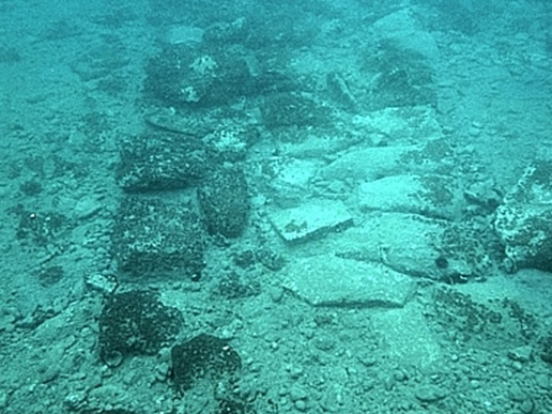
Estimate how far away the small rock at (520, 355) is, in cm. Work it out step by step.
Edges: (507, 355), (533, 352)
Actual span ≈ 13.6 cm
Apparent span = √((533 - 507)² + (355 - 352)²) = 26 px
Focal length ≈ 410 px
Distance = focal length × actual span / apparent span = 410 × 13.6 / 26 = 214.5 cm
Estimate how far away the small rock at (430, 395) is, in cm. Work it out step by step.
Edges: (414, 393), (446, 393)
Actual span ≈ 15.6 cm
Apparent span = 446 - 414 = 32 px
Distance = focal length × actual span / apparent span = 410 × 15.6 / 32 = 199.9 cm
